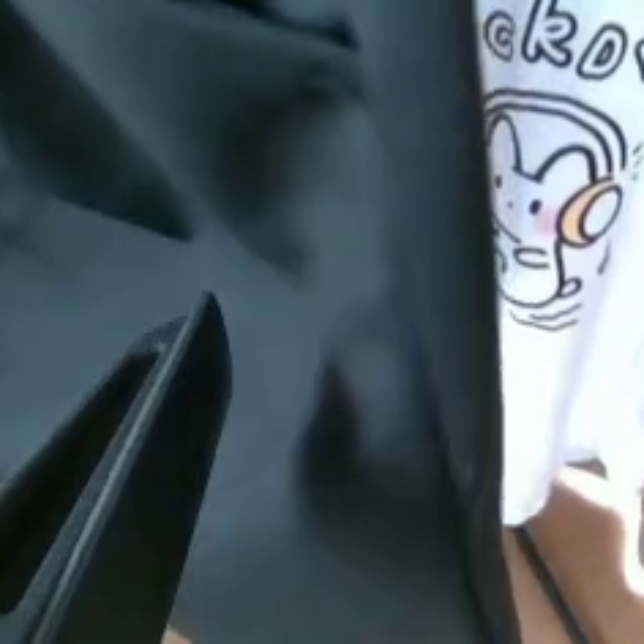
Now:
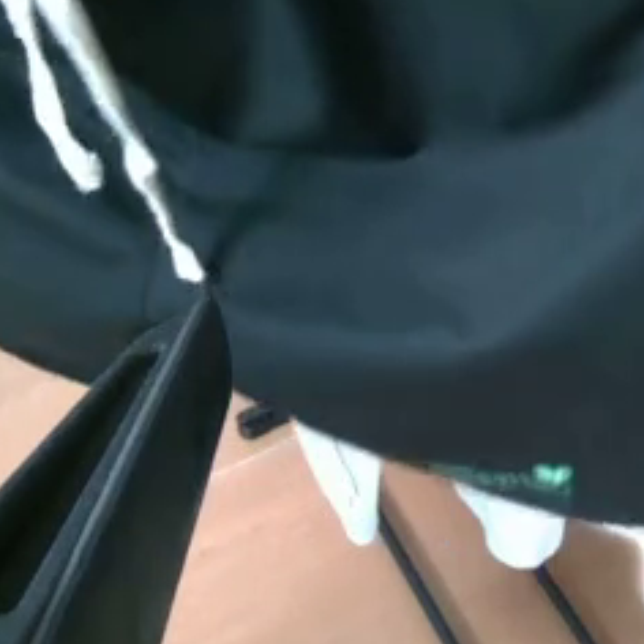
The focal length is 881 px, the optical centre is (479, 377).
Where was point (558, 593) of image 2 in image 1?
[537, 559]
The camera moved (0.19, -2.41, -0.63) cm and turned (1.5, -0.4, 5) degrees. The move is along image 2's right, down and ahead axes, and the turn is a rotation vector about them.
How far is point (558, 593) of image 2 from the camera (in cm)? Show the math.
Match in image 1: (537, 559)
Lens distortion: small
Without the rotation = (537, 559) rotated by (-1.5, 0.4, -5) degrees = (560, 577)
Parallax in y = 577 − 593 = -16 px
Pixels from centre = 577 − 377 = 200 px
Depth = (focal length × move down − pixels from centre × move ahead) / parallax = (881 × (-2.41) − 200 × (-0.63)) / (-16) = (-2123.21 − (-126)) / (-16) = -1997.21 / (-16) = 124.8 cm
